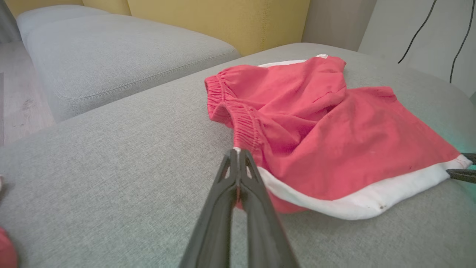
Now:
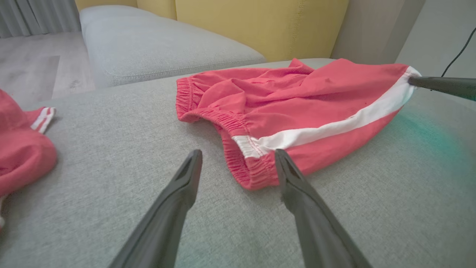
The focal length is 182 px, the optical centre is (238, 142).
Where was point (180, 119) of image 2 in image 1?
moved
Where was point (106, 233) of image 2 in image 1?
out of view
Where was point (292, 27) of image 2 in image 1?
[261, 13]
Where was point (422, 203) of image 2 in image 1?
[438, 211]
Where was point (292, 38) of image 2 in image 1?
[263, 25]
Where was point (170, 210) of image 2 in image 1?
on the gripper
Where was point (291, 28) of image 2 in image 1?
[260, 15]
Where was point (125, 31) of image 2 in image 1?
[73, 38]
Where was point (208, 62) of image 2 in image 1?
[177, 64]
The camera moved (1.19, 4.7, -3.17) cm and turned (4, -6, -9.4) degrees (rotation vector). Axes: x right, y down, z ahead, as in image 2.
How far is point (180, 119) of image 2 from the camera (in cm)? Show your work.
Same point in image 1: it moved, so can't triangulate
Depth ≈ 18.9 cm
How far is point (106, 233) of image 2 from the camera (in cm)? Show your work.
Same point in image 1: out of view, so can't triangulate
Depth ≈ 11.4 cm
